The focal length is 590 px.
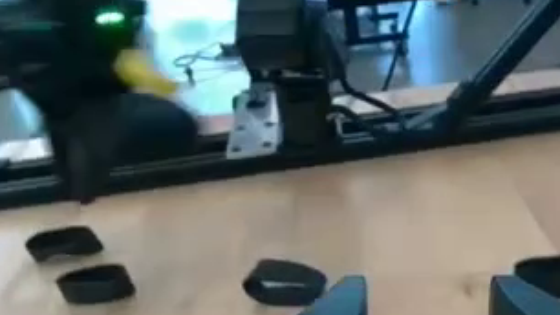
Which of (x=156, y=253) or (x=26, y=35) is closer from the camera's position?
(x=26, y=35)

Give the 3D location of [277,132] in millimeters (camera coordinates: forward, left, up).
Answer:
(615, 1, 24)

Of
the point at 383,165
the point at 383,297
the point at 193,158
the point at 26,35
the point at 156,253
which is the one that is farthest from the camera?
the point at 193,158

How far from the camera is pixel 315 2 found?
1.823 feet

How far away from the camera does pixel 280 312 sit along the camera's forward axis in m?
0.404

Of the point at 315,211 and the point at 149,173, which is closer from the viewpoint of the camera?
the point at 315,211

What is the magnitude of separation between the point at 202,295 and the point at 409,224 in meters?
0.169

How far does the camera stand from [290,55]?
55.3cm

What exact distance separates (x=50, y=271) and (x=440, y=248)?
1.027 feet

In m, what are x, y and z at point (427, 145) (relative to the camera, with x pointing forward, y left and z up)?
(0.584, -0.148, 0.012)

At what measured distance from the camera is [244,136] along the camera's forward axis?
624mm

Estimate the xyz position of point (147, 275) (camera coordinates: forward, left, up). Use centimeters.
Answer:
(47.5, 10.1, -9.2)

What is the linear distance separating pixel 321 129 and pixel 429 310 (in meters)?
0.261

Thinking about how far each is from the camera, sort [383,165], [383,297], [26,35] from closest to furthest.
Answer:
[26,35] < [383,297] < [383,165]

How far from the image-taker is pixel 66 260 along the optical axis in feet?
1.693

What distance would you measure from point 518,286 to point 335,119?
52.0 centimetres

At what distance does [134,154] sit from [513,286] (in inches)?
11.20

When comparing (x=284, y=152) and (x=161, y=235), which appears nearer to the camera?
(x=161, y=235)

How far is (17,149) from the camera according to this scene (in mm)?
737

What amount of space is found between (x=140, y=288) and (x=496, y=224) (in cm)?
27.8

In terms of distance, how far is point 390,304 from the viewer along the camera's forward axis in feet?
1.276

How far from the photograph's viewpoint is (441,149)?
582mm

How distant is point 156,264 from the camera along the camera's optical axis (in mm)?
486
